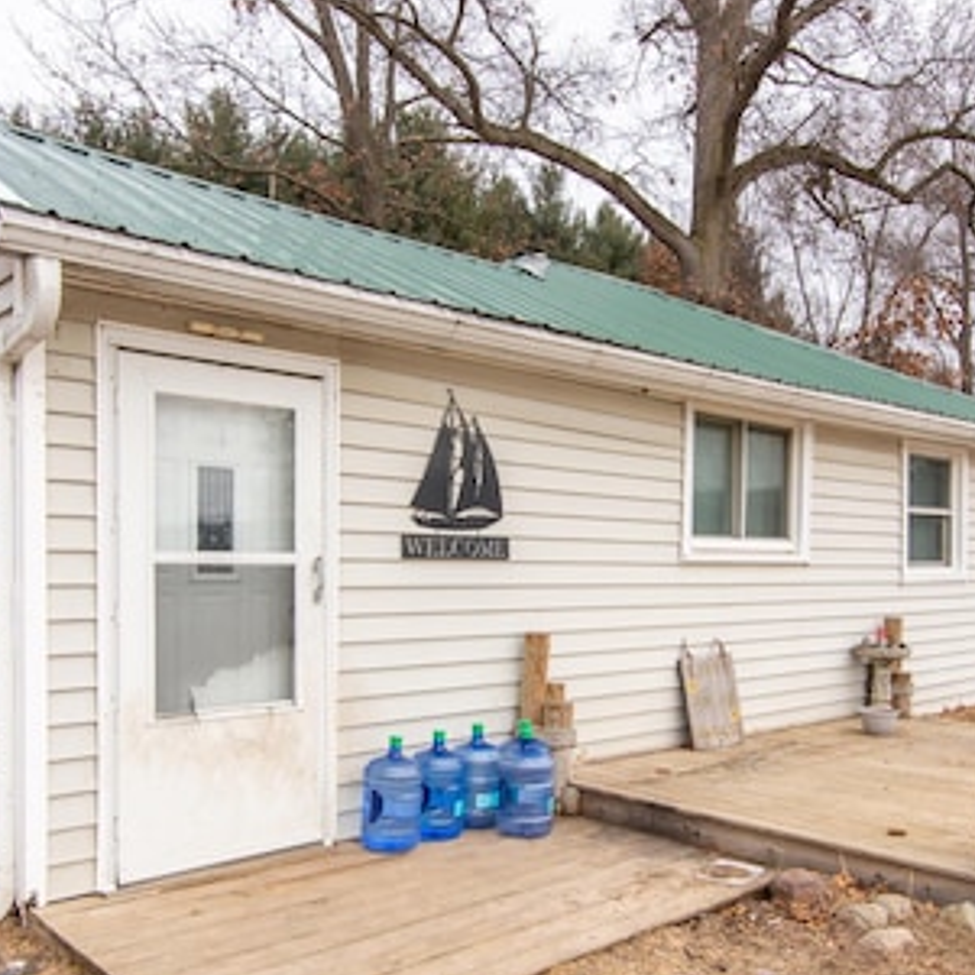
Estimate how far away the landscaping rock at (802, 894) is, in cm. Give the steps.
Opposite edges: (769, 894), (836, 894)
Actual size ~ 26.8 cm
Apparent size = 836 - 769 = 67 px
Focal length ~ 1000 px
Distance = focal length * actual size / apparent size = 1000 * 26.8 / 67 = 400.0 cm
